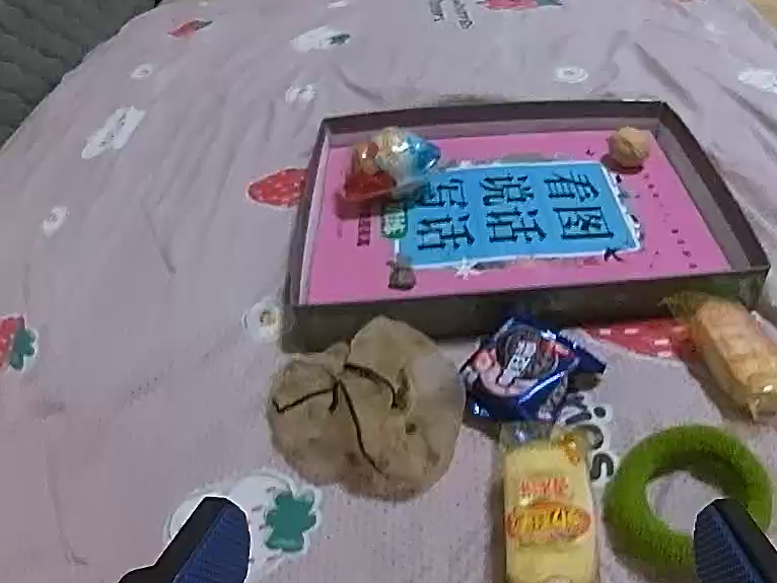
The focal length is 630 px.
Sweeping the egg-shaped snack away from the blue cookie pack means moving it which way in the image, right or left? left
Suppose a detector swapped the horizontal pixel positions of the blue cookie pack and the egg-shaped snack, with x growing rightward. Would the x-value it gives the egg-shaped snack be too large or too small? too large
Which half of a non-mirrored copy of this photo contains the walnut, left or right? right
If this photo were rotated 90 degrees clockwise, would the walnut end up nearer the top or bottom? bottom
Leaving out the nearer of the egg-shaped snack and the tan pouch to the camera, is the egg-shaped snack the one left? yes
